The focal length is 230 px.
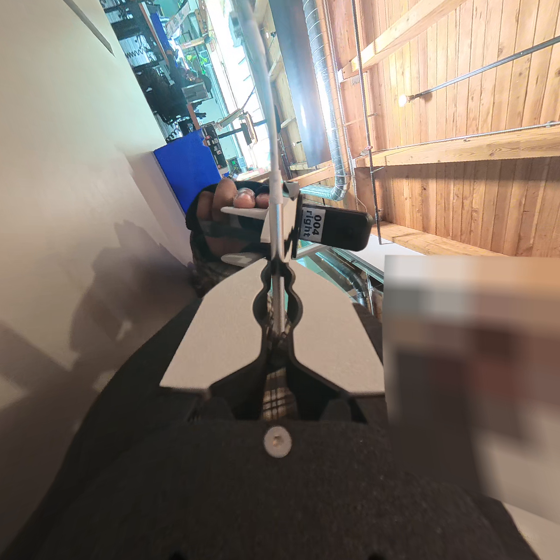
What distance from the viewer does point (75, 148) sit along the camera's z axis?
0.629 feet

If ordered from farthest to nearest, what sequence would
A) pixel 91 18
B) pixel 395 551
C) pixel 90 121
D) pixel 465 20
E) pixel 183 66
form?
pixel 183 66 → pixel 465 20 → pixel 91 18 → pixel 90 121 → pixel 395 551

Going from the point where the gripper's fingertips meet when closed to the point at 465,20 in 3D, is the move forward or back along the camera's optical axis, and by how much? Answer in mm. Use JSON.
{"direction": "forward", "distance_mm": 1994}

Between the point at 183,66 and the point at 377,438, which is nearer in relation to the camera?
the point at 377,438

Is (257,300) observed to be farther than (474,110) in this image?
No

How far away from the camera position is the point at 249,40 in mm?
97

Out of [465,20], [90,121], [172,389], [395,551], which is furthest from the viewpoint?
[465,20]

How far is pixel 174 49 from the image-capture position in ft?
11.384

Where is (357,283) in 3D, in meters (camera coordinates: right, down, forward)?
(1.573, 0.062, 4.754)

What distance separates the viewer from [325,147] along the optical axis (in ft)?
13.753

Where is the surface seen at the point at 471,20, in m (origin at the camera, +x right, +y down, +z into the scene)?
(1.709, -2.313, 2.097)

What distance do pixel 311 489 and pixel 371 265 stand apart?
363.1cm

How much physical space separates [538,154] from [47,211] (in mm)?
2732

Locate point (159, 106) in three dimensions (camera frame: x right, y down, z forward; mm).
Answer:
(-1786, -2557, 3470)

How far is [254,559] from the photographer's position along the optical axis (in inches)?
1.42

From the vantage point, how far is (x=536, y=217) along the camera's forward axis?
2179 mm

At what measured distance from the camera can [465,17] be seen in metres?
2.129

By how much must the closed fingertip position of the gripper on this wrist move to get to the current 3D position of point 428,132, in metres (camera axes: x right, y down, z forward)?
(1.833, -1.805, 2.753)

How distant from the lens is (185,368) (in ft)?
0.222

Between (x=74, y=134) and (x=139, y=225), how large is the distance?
8.8 centimetres

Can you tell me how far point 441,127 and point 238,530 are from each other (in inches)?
146.86

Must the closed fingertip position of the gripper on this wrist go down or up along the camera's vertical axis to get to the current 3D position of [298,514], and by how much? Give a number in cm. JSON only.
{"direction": "down", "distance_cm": 5.0}

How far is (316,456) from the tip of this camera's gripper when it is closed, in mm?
107

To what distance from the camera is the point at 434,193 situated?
3141 millimetres

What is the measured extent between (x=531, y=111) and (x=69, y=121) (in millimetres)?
3114

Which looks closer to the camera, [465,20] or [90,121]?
[90,121]

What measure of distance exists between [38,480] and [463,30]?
3.641 m
